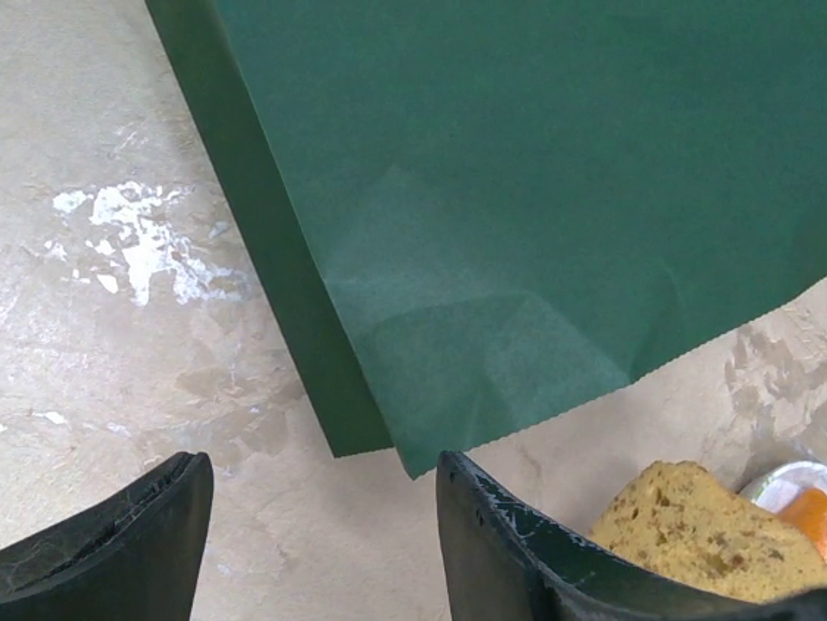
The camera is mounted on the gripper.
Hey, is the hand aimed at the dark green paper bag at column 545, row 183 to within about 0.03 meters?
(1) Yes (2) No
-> (2) No
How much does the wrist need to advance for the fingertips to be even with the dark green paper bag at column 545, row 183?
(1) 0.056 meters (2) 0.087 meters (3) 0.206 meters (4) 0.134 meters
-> (2) 0.087 meters
